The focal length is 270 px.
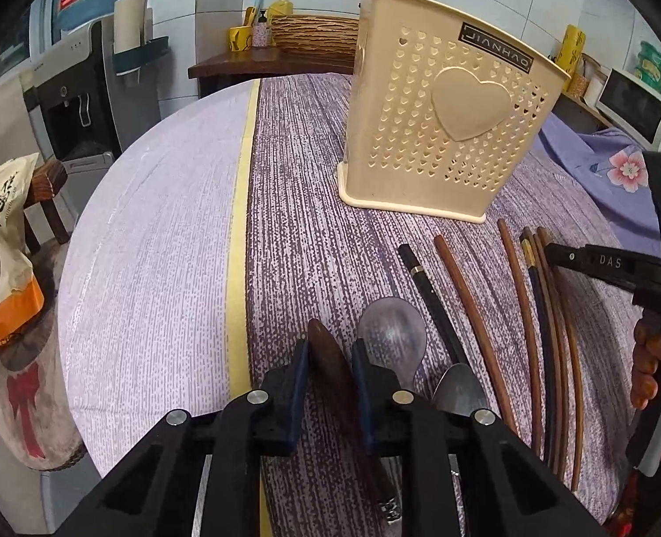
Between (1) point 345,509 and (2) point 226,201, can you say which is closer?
(1) point 345,509

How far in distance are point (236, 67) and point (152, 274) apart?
2.345ft

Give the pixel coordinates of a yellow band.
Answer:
[240,226]

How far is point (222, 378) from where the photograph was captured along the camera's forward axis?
0.115 metres

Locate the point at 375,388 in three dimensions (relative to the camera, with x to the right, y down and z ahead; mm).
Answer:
(15, 40, 83)

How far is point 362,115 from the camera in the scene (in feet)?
0.469

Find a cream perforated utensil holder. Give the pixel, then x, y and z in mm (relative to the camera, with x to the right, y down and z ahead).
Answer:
(446, 126), at (72, -89, 140)

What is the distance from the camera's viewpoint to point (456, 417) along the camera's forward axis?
6.7 cm

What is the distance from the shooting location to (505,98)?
11.6cm

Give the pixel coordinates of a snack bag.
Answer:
[2, 244]

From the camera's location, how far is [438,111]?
132 mm

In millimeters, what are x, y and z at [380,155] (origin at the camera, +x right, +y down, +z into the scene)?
(32, -74, 165)

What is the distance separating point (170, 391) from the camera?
106 mm

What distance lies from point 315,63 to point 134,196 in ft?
2.035

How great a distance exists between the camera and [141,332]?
12.1 centimetres

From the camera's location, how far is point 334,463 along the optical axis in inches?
3.83

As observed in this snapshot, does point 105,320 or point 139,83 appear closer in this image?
point 105,320

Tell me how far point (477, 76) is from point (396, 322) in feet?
0.487

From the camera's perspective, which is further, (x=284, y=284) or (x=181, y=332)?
(x=284, y=284)

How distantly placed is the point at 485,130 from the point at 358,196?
0.105 meters
